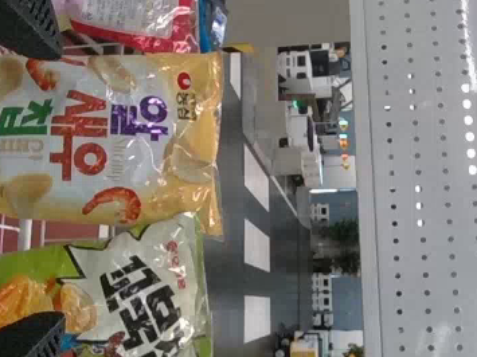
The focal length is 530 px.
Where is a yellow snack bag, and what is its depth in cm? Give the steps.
Pixel: (97, 140)
Endpoints: (94, 223), (99, 57)
Size in the image = √((99 − 94)² + (223 − 57)²) = 166 px
Physical size ≈ 15.3 cm
Distance from the camera = focal length × physical size ÷ size in the image = 530 × 15.3 ÷ 166 = 48.8 cm
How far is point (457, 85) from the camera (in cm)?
50.7
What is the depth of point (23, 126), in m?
0.467
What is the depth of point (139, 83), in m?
0.489
